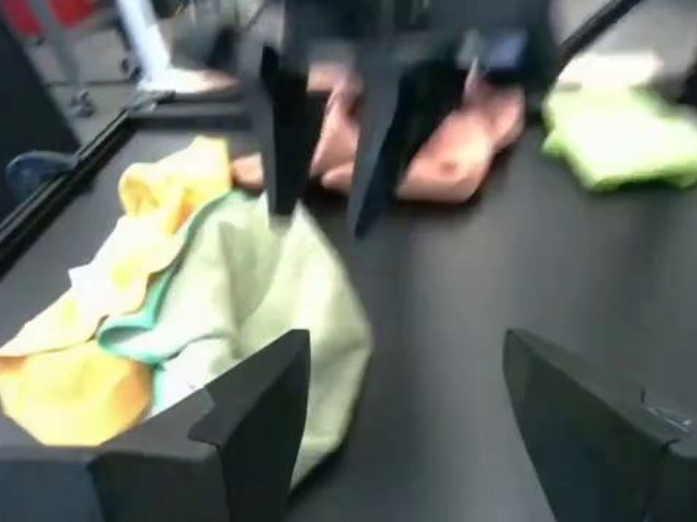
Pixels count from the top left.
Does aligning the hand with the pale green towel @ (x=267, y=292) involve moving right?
No
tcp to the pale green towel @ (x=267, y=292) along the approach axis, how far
19.7 centimeters
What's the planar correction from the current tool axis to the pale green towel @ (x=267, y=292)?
Left 7.7 centimeters / down 7.0 centimeters
